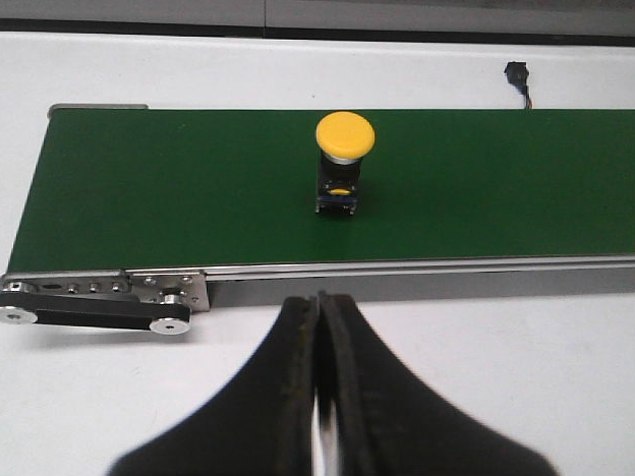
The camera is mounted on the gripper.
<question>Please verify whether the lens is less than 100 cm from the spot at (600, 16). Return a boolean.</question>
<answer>true</answer>
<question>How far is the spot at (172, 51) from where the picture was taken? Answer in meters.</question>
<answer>0.550 m</answer>
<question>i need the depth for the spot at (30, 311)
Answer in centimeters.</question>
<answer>32.0 cm</answer>
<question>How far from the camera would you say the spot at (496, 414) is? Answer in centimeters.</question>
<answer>37.7 cm</answer>
